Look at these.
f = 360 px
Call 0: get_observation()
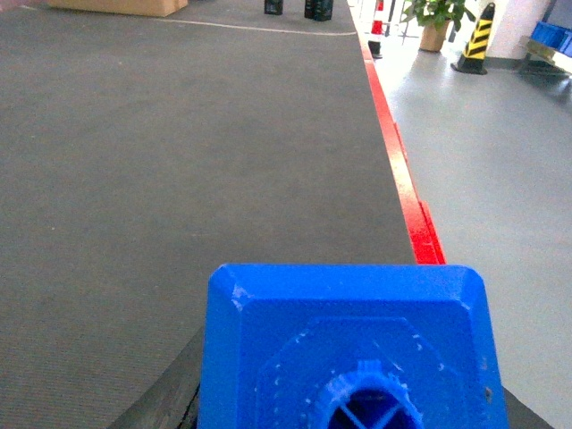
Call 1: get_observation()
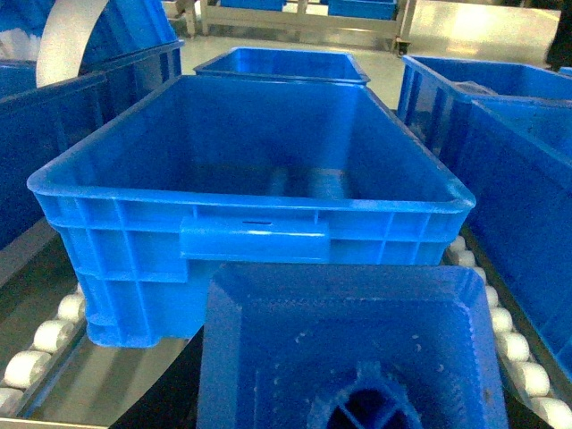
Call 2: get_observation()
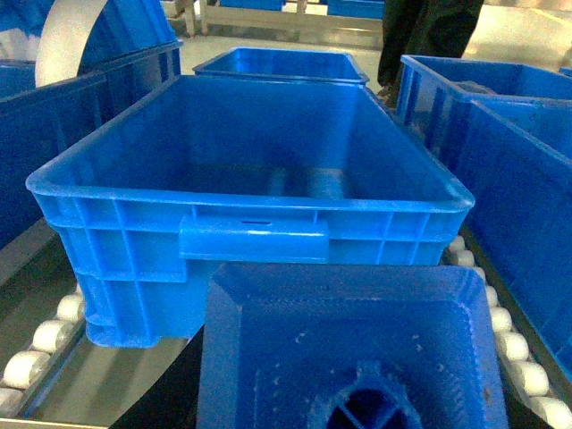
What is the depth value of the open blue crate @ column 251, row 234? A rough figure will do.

24 centimetres

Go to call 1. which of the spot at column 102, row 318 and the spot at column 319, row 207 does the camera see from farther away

the spot at column 102, row 318

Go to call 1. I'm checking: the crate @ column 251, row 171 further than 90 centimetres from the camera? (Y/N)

N

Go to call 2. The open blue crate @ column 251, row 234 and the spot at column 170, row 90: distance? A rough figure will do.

39 centimetres

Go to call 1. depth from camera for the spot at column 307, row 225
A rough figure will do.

25 centimetres

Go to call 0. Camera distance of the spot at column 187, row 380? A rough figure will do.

7 centimetres

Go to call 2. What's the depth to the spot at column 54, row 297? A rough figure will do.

39 centimetres

